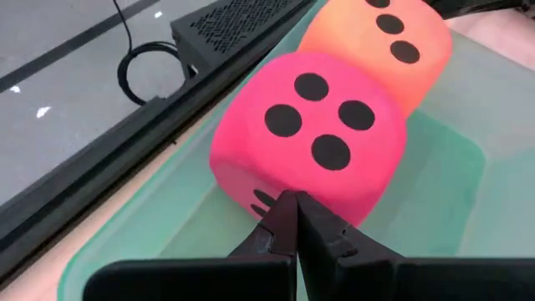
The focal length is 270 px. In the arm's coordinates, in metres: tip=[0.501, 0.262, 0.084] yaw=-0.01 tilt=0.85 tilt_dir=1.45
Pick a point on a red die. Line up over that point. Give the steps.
Red die: at (309, 137)
Going straight down, the gripper lands at: (294, 200)
Error right in the picture: about 0.004 m
Error up in the picture: about 0.022 m
Picture right, in the arm's axes = (cos(yaw), sin(yaw)) = (cos(-0.01), sin(-0.01)) = (1.000, -0.010)
Picture up, in the arm's axes = (-sin(yaw), cos(yaw)) = (0.010, 1.000)
Move = error right * picture right + error up * picture up = 0.004 * (1.000, -0.010) + 0.022 * (0.010, 1.000) = (0.004, 0.022) m
New position = tip + move = (0.501, 0.262) + (0.004, 0.022) = (0.505, 0.284) m
Length of the move = sqrt(0.004^2 + 0.022^2) = 0.022 m
Lined up before moving (within 0.02 m)? 0.022 >= 0.02, so no
